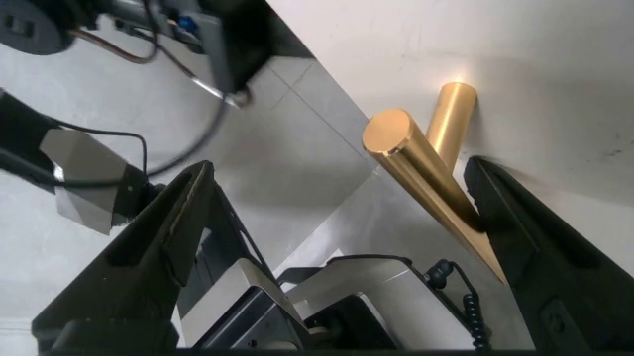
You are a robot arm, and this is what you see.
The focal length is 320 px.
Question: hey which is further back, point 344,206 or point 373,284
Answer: point 344,206

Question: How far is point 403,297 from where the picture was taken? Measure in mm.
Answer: 561 mm or so.

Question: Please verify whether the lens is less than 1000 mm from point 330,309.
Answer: yes

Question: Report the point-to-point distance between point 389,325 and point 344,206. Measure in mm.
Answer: Somewhere around 481 mm.

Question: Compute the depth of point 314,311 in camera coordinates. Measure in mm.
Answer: Depth: 621 mm.

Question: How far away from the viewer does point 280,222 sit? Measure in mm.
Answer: 961 mm.

